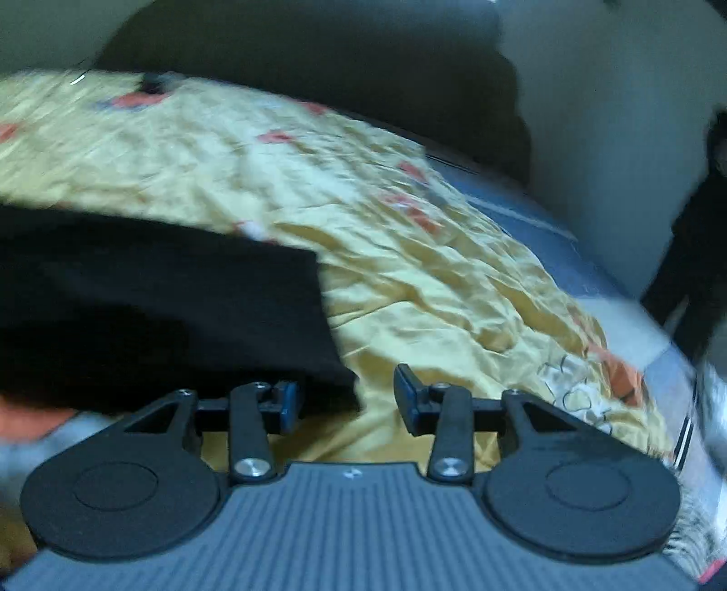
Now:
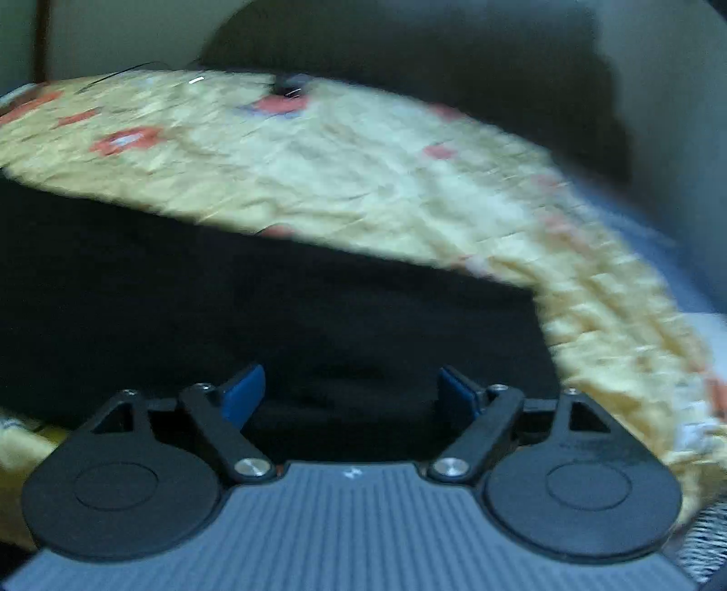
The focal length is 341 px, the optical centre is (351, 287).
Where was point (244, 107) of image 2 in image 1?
[103, 102]
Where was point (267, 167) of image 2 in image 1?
[88, 153]
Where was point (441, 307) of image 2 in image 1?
[184, 266]
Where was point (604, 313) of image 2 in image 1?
[429, 283]
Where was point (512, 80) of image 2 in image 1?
[401, 80]
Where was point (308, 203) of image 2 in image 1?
[103, 180]
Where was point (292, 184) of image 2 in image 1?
[99, 165]
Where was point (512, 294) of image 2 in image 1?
[286, 258]
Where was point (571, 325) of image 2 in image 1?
[371, 293]
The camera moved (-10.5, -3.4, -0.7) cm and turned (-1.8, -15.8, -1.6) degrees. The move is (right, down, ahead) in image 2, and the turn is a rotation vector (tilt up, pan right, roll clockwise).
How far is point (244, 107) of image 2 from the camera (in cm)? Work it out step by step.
In image 1: (103, 102)
Lens distortion: too large to triangulate
Depth by eye ~ 45.4 cm
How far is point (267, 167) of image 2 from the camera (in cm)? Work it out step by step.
In image 1: (88, 153)
Lens distortion: too large to triangulate
Depth by eye ~ 31.2 cm
